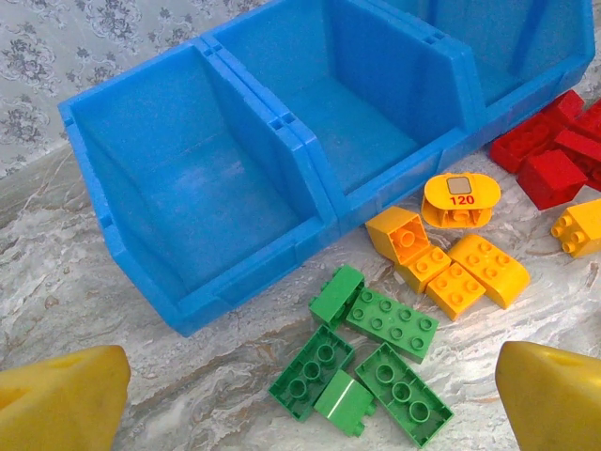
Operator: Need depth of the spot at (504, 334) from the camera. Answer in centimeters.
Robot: 28.2
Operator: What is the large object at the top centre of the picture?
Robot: It is a set of open plastic storage bins joined side by side.
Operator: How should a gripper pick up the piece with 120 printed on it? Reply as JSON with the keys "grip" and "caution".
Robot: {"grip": "Close the fingers gently on opposite sides of the piece", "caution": "Avoid knocking the bricks lying next to it"}
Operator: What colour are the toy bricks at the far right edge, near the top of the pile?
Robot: They are red.
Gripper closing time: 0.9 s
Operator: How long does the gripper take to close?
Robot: 0.9 s
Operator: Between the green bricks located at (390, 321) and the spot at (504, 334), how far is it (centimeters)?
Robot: 9.0
